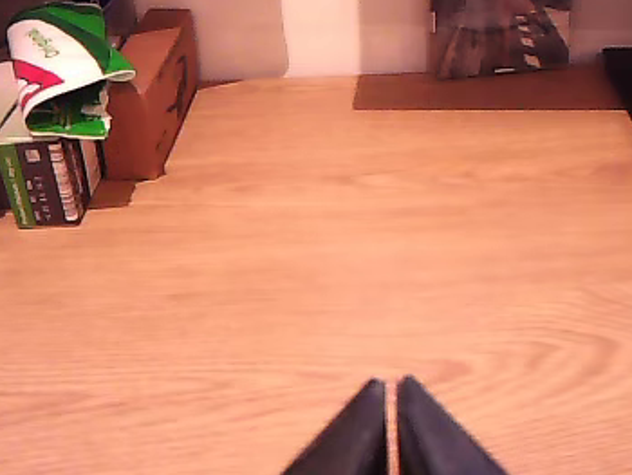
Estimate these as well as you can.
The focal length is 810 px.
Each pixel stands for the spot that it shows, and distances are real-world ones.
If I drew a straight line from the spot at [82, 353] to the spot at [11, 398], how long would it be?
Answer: Around 32 millimeters, point to point.
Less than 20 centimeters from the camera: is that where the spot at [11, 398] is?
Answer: nope
